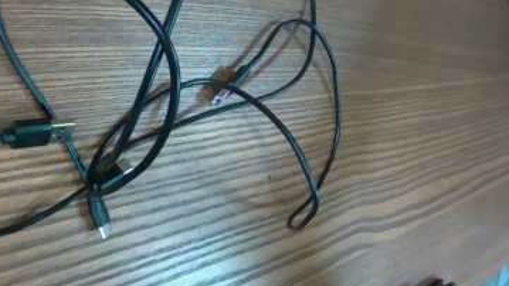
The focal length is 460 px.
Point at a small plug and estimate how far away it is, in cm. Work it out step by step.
Pixel: (31, 133)
Edges: (1, 136), (73, 128)
Apparent size = √((73 − 1)² + (136 − 128)²) = 72 px
Real size ≈ 3.3 cm
Depth = focal length × real size / apparent size = 460 × 3.3 / 72 = 21.1 cm
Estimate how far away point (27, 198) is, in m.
0.23
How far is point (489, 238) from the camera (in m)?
0.62
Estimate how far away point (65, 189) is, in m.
0.24
